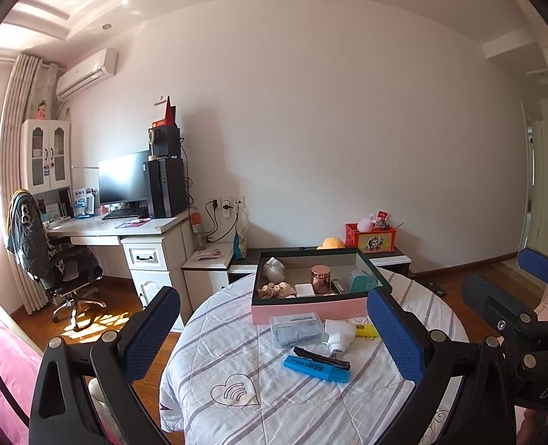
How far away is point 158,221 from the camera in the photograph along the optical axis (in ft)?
3.854

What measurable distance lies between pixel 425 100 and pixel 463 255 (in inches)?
59.01

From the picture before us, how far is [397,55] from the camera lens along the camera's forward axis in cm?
126.2

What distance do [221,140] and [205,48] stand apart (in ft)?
2.661

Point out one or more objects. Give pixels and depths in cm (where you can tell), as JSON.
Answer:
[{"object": "round table", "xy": [262, 395], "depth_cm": 23.5}, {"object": "office chair", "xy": [53, 259]}, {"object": "blue marker", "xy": [315, 367], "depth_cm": 26.9}, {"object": "pink box", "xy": [309, 310], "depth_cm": 38.8}, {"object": "clear plastic box", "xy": [295, 329]}, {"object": "white plug", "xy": [338, 335], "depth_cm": 30.8}]

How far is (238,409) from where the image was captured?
0.694ft

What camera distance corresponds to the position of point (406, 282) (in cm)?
47.8

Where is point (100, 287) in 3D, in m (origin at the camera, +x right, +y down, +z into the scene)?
(-1.690, 0.638, 1.653)

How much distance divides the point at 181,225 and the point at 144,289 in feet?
1.519

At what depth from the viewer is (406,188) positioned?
1.509m

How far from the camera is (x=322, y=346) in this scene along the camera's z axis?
12.92 inches

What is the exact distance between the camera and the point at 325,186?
4.997 feet

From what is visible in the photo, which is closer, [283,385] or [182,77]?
[283,385]

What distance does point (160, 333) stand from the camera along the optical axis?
0.080 m

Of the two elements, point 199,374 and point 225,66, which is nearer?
point 199,374

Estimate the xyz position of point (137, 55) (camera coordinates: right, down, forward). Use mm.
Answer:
(-1187, -1455, 1282)

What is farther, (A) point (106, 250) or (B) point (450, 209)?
(A) point (106, 250)

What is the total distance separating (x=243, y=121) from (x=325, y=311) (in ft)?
4.554
